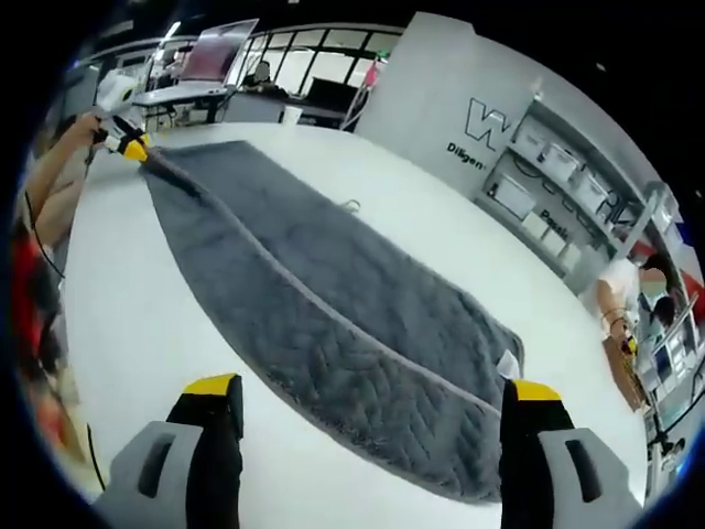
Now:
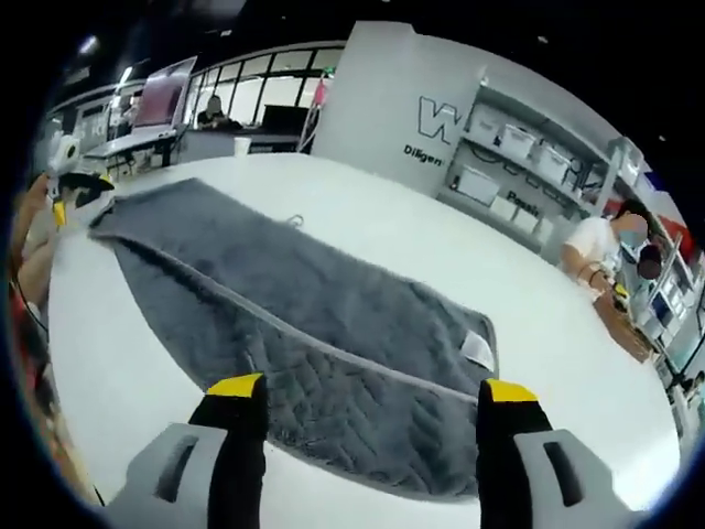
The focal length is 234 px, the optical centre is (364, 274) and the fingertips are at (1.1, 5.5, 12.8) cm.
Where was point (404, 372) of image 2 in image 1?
[454, 383]
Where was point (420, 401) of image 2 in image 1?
[468, 414]
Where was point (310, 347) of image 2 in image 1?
[380, 351]
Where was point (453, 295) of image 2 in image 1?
[493, 312]
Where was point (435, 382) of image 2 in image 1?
[478, 396]
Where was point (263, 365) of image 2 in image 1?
[336, 363]
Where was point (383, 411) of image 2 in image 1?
[440, 420]
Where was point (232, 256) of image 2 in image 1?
[293, 235]
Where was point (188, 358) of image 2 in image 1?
[247, 345]
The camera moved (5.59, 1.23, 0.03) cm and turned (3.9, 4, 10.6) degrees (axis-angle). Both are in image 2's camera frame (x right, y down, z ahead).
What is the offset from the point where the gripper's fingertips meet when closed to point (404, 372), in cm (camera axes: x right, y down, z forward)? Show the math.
In image 1: (454, 383)
Lens distortion: too large to triangulate
Estimated depth ≈ 19.1 cm
Right of the camera ≈ 3.5 cm
Down from the camera ≈ 8.6 cm
From the fingertips = (right, down, depth) - fingertips = (3.5, 8.6, 19.1) - (1.1, 5.5, 12.8) = (2.4, 3.1, 6.3) cm
Would the fingertips close on that exact spot? no
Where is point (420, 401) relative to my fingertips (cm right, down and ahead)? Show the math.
In image 1: (468, 414)
Lens distortion: too large to triangulate
Estimated depth ≈ 16.7 cm
Right of the camera ≈ 4.5 cm
Down from the camera ≈ 10.4 cm
From the fingertips = (right, down, depth) - fingertips = (4.5, 10.4, 16.7) - (1.1, 5.5, 12.8) = (3.4, 4.9, 3.9) cm
Would the fingertips close on that exact spot? no
